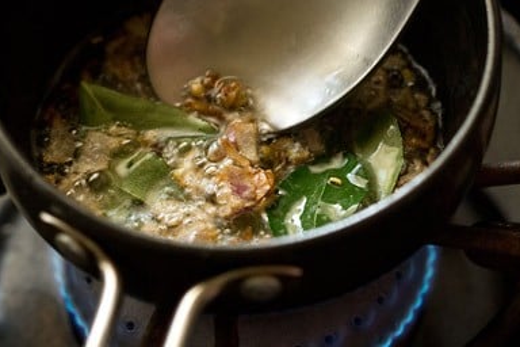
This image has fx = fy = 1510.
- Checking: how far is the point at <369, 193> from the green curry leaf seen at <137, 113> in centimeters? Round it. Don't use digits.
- six centimetres
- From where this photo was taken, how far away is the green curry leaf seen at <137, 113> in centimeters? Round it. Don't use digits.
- thirty-six centimetres
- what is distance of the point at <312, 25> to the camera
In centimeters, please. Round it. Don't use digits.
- thirty-seven centimetres
